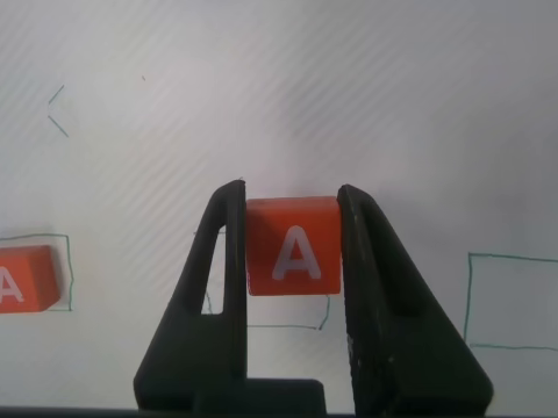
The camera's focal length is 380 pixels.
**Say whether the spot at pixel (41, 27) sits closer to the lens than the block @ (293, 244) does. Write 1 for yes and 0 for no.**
0

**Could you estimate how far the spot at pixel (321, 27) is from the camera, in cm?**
About 15.5 cm from the camera.

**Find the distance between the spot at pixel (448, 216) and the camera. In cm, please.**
Maybe 16.7 cm.

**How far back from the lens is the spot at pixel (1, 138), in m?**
I'd say 0.173 m.

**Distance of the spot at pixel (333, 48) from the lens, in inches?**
Approximately 6.2 in.

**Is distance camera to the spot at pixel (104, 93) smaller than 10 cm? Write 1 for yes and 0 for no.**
0

